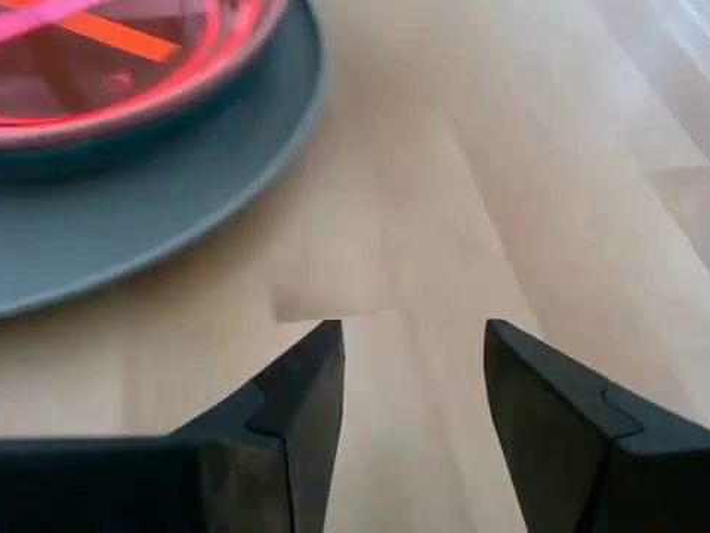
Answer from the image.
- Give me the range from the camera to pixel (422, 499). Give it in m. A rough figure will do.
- It's 0.14 meters away.
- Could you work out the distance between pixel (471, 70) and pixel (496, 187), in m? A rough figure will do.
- Around 0.08 meters.
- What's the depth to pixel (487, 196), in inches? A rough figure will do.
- The depth is 8 inches.
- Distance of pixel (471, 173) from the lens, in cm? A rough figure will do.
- Roughly 21 centimeters from the viewpoint.
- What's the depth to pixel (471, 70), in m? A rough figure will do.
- It's roughly 0.25 meters from the lens.
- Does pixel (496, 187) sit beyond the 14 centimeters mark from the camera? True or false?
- true
